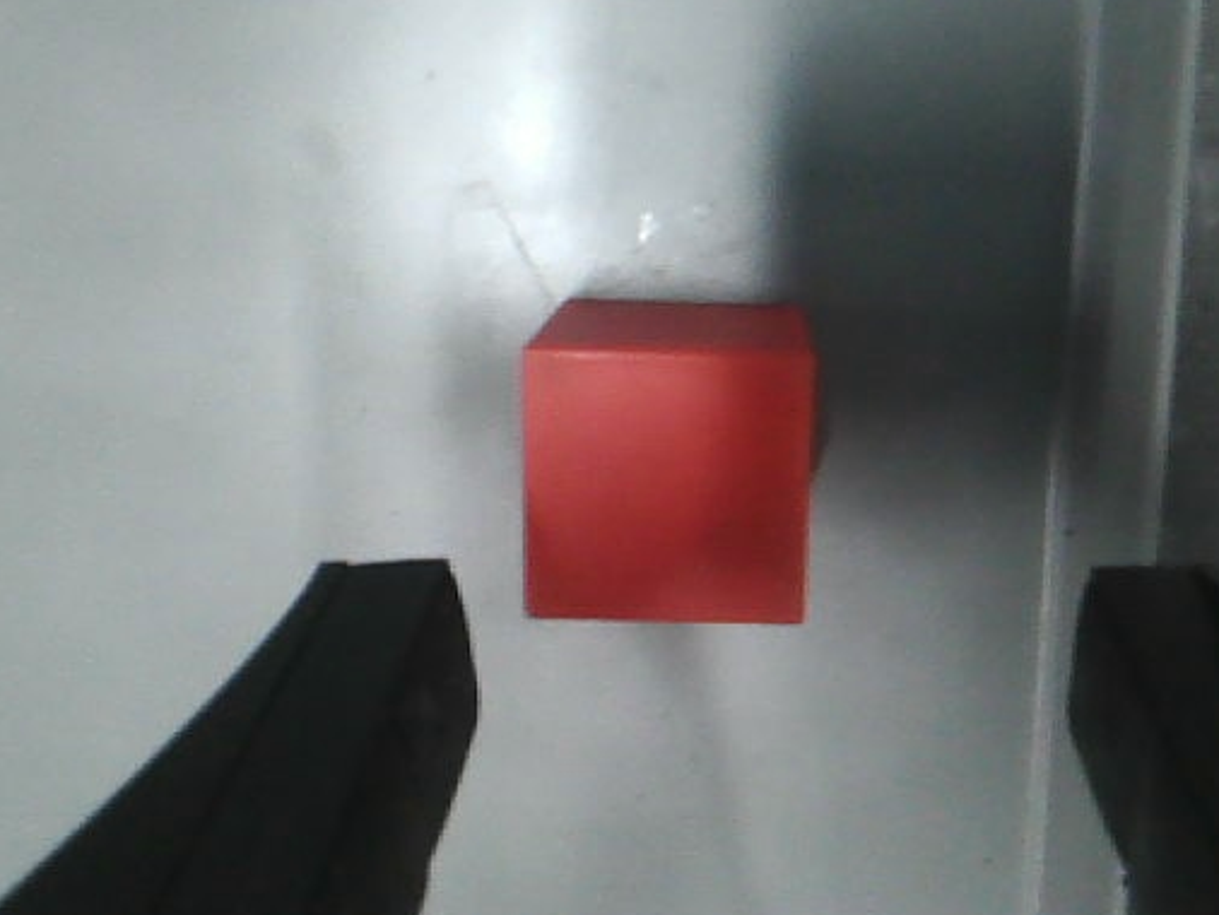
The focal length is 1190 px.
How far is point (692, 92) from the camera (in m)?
0.171
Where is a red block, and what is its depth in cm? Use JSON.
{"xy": [668, 420], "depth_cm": 14.5}
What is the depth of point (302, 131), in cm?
17.4
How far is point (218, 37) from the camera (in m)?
0.172
